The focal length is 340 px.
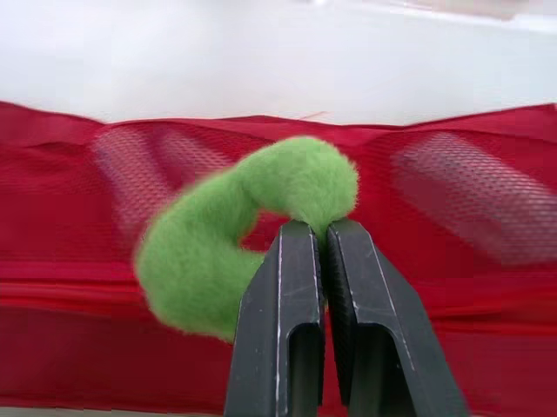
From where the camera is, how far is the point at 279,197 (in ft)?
0.33

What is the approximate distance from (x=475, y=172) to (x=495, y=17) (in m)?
0.29

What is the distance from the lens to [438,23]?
1.167ft

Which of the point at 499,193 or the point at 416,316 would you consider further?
the point at 499,193

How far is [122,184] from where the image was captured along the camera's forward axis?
0.17 metres

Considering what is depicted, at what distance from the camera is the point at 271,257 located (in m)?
0.07

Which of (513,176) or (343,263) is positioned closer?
(343,263)

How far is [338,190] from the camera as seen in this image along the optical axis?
0.09 m

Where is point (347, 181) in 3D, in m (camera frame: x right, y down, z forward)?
(0.020, -0.007, 0.098)

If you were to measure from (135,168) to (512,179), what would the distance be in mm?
201

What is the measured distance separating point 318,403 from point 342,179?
5.7 centimetres

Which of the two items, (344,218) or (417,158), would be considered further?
(417,158)

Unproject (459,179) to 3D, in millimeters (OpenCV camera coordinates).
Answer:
(101, -15, 185)

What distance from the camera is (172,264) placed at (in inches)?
3.67

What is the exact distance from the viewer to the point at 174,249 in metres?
0.10

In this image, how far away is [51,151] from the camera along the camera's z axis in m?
0.20

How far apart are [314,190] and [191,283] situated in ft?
0.14
